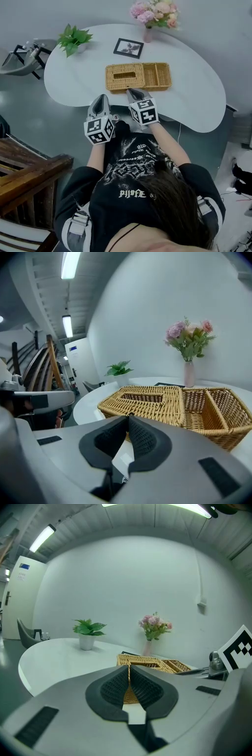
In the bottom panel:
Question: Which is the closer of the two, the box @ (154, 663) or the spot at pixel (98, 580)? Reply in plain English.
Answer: Looking at the box @ (154, 663) and the spot at pixel (98, 580), the camera sits closer to the box @ (154, 663).

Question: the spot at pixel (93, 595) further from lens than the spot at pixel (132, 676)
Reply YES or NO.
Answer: YES.

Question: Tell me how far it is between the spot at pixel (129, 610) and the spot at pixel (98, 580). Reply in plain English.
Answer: Between the spot at pixel (129, 610) and the spot at pixel (98, 580), the distance is 50.5 centimeters.

